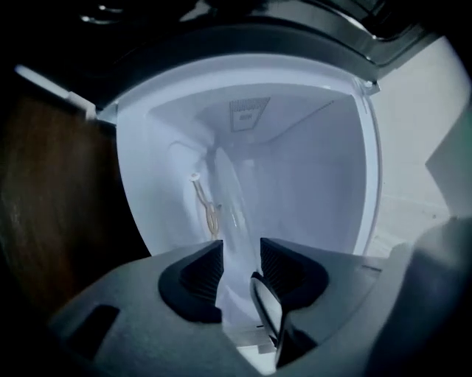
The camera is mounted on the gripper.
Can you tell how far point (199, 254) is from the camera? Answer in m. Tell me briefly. From the viewpoint of this photo, point (199, 254) is 0.064 metres away.
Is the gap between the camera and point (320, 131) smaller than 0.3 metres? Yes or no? Yes
